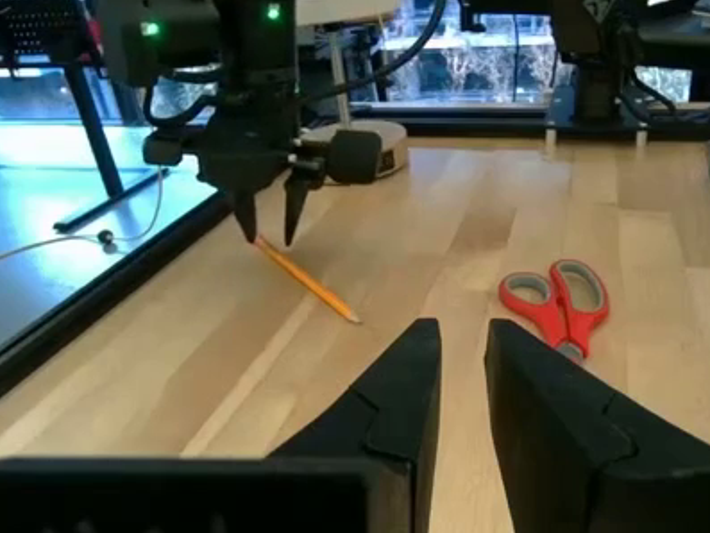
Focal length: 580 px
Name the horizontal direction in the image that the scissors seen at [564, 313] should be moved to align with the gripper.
left

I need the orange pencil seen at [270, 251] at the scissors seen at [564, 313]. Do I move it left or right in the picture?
right

